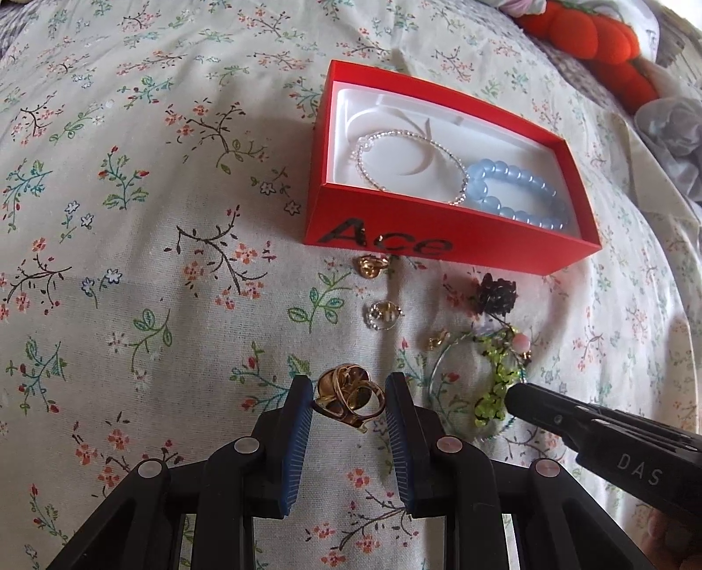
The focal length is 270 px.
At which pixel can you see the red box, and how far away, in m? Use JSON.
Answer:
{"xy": [438, 250], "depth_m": 0.177}

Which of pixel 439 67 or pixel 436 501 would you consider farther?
pixel 439 67

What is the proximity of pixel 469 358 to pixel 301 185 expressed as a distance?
0.139 metres

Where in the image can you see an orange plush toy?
(592, 39)

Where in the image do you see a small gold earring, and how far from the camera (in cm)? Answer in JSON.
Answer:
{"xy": [437, 340], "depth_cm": 17.4}

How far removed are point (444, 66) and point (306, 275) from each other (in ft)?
1.055

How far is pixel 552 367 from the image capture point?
0.607 feet

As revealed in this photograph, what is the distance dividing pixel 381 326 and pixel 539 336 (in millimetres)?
114

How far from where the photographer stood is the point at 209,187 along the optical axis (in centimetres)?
15.7

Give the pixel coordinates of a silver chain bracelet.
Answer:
(407, 166)

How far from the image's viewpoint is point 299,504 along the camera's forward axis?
12.3cm

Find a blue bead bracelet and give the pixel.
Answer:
(513,197)

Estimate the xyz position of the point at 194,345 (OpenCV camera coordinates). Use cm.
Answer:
(-7.3, 2.3, 13.5)

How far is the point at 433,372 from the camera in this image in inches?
6.62

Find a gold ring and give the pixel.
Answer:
(348, 397)

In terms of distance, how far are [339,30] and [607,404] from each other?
1.475ft

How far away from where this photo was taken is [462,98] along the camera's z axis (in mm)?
167

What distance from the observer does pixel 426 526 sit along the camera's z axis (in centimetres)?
13.4

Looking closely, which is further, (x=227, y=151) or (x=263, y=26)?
(x=263, y=26)

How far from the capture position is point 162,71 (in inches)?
6.89

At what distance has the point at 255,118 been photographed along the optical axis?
18.3cm

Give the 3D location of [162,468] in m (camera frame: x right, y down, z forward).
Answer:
(-0.050, 0.046, 0.065)

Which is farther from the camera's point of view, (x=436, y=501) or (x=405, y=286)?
(x=405, y=286)
